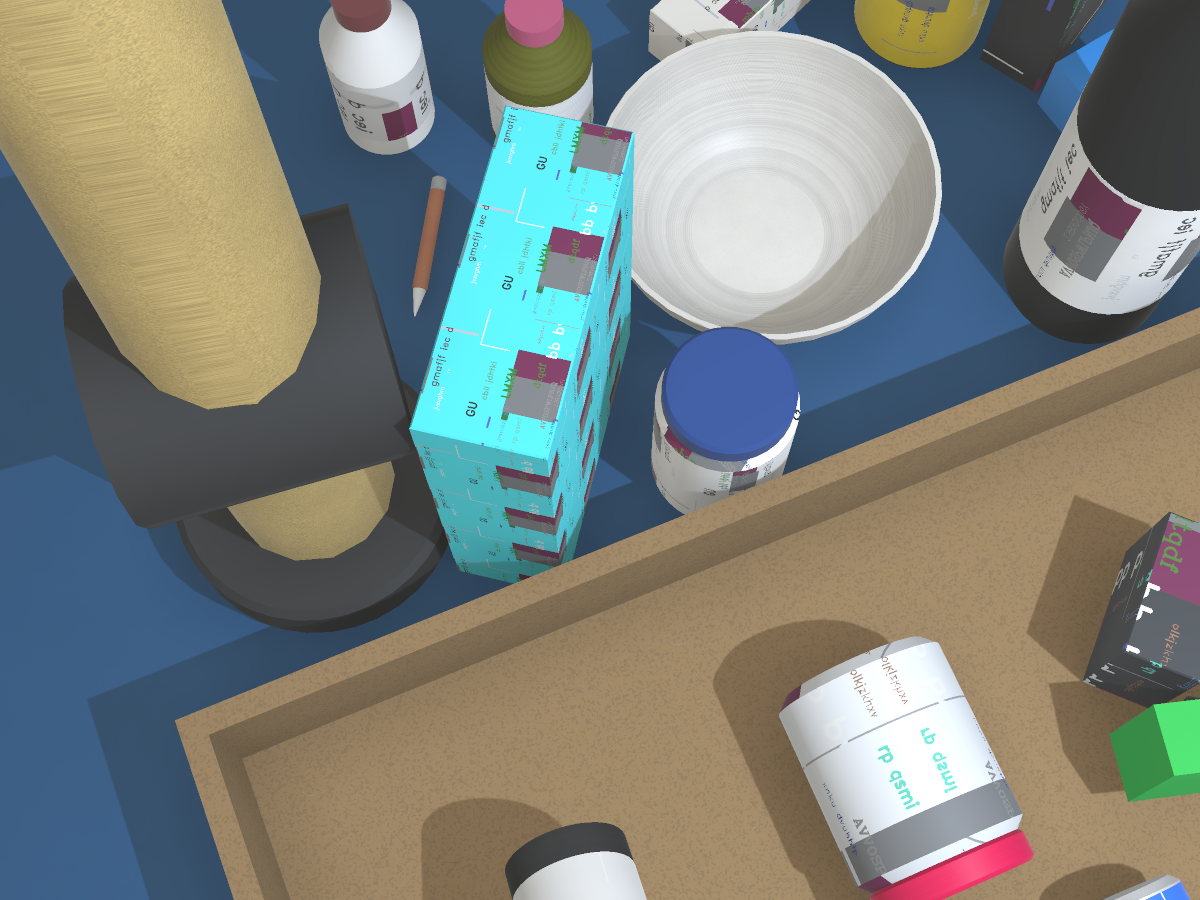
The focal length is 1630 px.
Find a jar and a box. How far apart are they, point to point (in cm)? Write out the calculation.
Jar: at (905, 774), depth ~ 73.3 cm
Box: at (530, 345), depth ~ 66.1 cm
Offset across the image ~ 25.0 cm
Depth offset = 73.3 - 66.1 = 7.2 cm
Distance = sqrt(offset across the image**2 + depth offset**2) = sqrt(25.0**2 + 7.2**2) = 26.0 cm
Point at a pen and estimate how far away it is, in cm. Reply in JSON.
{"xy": [428, 240], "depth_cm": 90.9}
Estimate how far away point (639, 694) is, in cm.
82.9
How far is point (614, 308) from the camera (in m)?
0.778
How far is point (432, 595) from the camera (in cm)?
85.1
